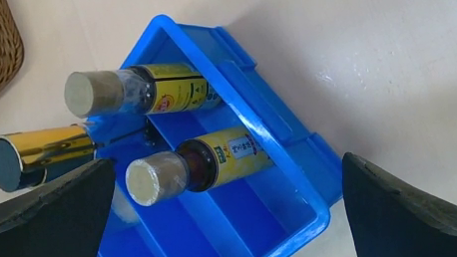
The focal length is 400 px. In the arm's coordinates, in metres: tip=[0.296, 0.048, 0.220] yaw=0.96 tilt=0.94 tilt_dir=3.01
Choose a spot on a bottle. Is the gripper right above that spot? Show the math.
Bottle: at (206, 161)
Going straight down, the gripper lands at: (363, 122)
Offset right in the image ≈ -0.073 m
Offset up in the image ≈ -0.019 m
Image right, in the arm's axes = (cos(yaw), sin(yaw)) = (cos(0.96), sin(0.96)) = (0.574, 0.819)
Image up, in the arm's axes = (-sin(yaw), cos(yaw)) = (-0.819, 0.574)
Move = offset right × image right + offset up × image up = -0.073 × (0.574, 0.819) + (-0.019) × (-0.819, 0.574) = (-0.026, -0.071) m
New position = tip + move = (0.296, 0.048) + (-0.026, -0.071) = (0.270, -0.023) m
Distance to move = √((-0.026)² + (-0.071)²) = 0.076 m
Lined up (within 0.02 m)? 0.076 ≥ 0.02, so no
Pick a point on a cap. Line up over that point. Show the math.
Cap: at (157, 176)
Going straight down, the gripper lands at: (363, 122)
Offset right in the image ≈ -0.074 m
Offset up in the image ≈ -0.021 m
Image right, in the arm's axes = (cos(yaw), sin(yaw)) = (cos(0.96), sin(0.96)) = (0.574, 0.819)
Image up, in the arm's axes = (-sin(yaw), cos(yaw)) = (-0.819, 0.574)
Move = offset right × image right + offset up × image up = -0.074 × (0.574, 0.819) + (-0.021) × (-0.819, 0.574) = (-0.025, -0.073) m
New position = tip + move = (0.296, 0.048) + (-0.025, -0.073) = (0.271, -0.025) m
Distance to move = √((-0.025)² + (-0.073)²) = 0.077 m
Lined up before moving (within 0.02 m)? 0.077 ≥ 0.02, so no
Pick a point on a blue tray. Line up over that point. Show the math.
Blue tray: at (250, 223)
Going straight down, the gripper lands at: (363, 122)
Offset right in the image ≈ -0.086 m
Offset up in the image ≈ -0.088 m
Image right, in the arm's axes = (cos(yaw), sin(yaw)) = (cos(0.96), sin(0.96)) = (0.574, 0.819)
Image up, in the arm's axes = (-sin(yaw), cos(yaw)) = (-0.819, 0.574)
Move = offset right × image right + offset up × image up = -0.086 × (0.574, 0.819) + (-0.088) × (-0.819, 0.574) = (0.023, -0.121) m
New position = tip + move = (0.296, 0.048) + (0.023, -0.121) = (0.319, -0.073) m
Distance to move = √(0.023² + (-0.121)²) = 0.123 m
Lined up before moving (within 0.02 m)? 0.123 ≥ 0.02, so no
